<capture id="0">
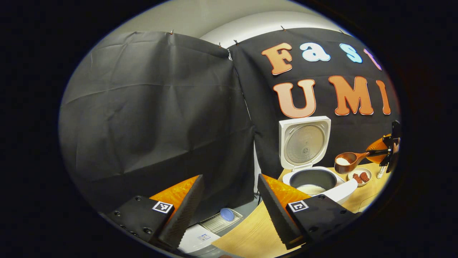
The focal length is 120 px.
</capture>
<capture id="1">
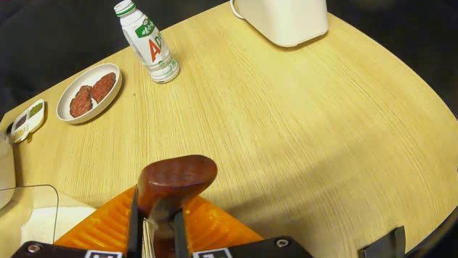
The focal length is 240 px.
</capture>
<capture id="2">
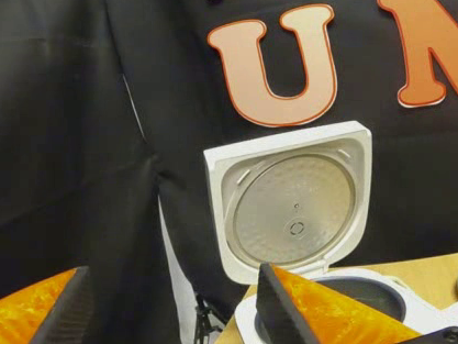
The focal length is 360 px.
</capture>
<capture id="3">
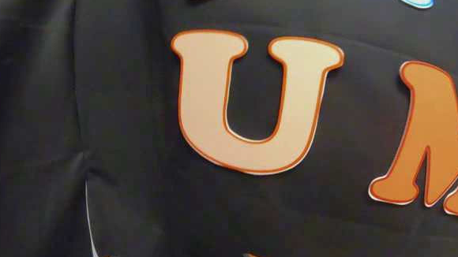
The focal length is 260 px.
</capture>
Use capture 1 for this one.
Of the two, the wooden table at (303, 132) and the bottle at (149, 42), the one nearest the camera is the wooden table.
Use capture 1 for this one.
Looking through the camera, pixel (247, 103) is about 363 mm away.
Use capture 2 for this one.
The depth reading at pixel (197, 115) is 973 mm.
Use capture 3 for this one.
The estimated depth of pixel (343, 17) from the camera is 392 mm.
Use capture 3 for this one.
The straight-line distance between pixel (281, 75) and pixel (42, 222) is 691 mm.
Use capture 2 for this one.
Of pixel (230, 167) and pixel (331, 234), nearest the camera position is pixel (230, 167).
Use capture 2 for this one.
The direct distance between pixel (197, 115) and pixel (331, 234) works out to 588 mm.
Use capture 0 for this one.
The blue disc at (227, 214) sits 795 mm from the camera.
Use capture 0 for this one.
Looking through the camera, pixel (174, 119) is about 496 mm away.
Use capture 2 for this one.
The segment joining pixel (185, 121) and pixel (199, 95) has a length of 95 mm.
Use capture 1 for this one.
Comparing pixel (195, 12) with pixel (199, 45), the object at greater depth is pixel (195, 12).
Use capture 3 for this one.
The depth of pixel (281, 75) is 447 mm.
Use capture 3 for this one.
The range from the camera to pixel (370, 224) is 420 mm.
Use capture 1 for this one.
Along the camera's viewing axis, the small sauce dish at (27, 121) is 525 mm out.
